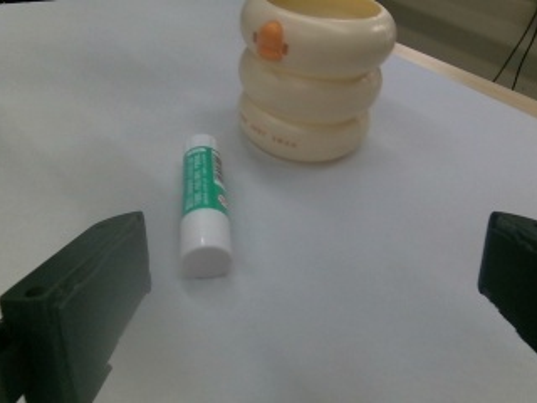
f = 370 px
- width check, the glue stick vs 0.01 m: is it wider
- yes
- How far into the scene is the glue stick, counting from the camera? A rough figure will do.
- 0.18 m
